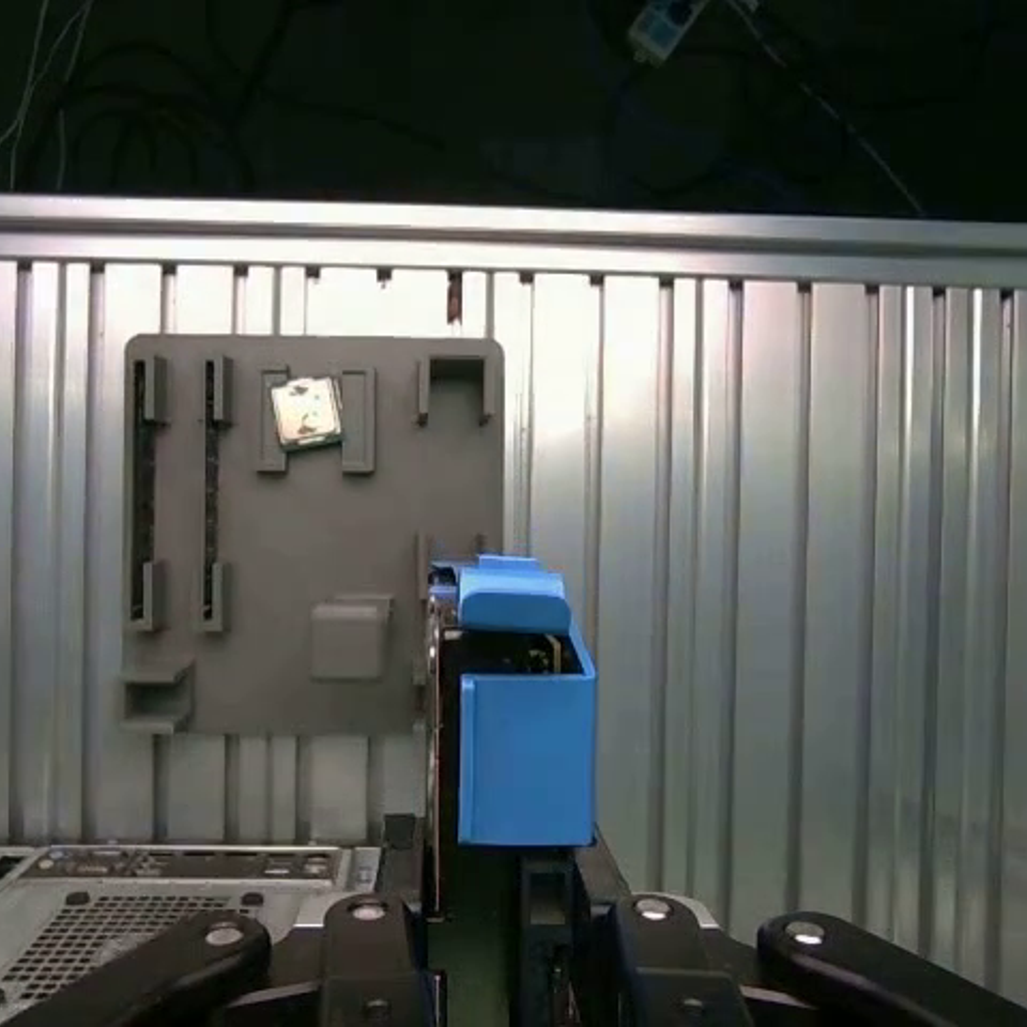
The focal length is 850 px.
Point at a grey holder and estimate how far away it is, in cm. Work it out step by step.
Location: (277, 561)
Opposite edges: (311, 732), (315, 338)
Apparent size = sqrt((315 - 311)^2 + (732 - 338)^2) = 394 px
Real size ≈ 21.6 cm
Depth = focal length * real size / apparent size = 850 * 21.6 / 394 = 46.6 cm
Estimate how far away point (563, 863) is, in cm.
12.1
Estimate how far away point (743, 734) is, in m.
0.48
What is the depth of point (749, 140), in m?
1.31
